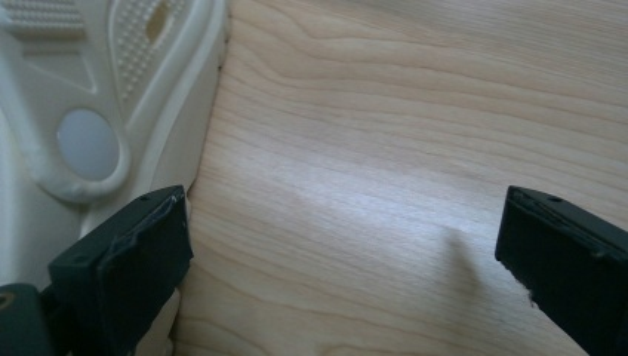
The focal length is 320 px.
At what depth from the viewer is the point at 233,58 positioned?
5.84 inches

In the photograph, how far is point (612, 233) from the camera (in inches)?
2.46

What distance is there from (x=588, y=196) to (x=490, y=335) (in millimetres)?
63

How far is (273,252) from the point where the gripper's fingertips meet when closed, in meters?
0.031

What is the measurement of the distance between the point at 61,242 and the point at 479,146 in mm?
136

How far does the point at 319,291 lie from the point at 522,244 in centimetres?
6.3

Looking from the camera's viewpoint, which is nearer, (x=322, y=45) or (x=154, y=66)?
(x=154, y=66)

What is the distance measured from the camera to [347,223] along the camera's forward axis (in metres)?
0.117

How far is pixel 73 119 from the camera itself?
0.289 feet

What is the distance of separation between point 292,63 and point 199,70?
41 millimetres

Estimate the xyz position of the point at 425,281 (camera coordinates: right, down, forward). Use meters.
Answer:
(0.038, 0.035, 0.109)

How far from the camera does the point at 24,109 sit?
78mm

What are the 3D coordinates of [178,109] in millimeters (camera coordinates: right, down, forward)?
(-50, -26, 120)

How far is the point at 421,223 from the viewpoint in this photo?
11.6 centimetres

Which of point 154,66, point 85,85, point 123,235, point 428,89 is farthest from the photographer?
point 428,89

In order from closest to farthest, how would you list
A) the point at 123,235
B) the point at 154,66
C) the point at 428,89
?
the point at 123,235
the point at 154,66
the point at 428,89

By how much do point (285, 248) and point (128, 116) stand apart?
0.225 ft

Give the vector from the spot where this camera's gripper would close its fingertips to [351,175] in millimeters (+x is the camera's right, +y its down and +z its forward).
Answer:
(6, -7, 11)

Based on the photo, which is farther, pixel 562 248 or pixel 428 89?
pixel 428 89

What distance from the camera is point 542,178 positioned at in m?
0.119

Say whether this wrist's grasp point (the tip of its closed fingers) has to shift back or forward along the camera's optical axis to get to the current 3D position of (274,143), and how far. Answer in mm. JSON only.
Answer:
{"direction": "forward", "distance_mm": 19}

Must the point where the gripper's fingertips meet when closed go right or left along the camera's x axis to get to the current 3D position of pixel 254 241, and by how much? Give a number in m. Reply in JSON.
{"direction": "left", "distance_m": 0.030}

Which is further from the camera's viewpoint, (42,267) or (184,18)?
(184,18)

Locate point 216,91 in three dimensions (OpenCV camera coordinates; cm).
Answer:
(-4.3, -3.8, 14.2)

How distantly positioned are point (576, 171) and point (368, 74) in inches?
3.46

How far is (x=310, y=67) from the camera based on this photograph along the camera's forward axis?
0.470 ft

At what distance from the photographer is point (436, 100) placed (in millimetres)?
133
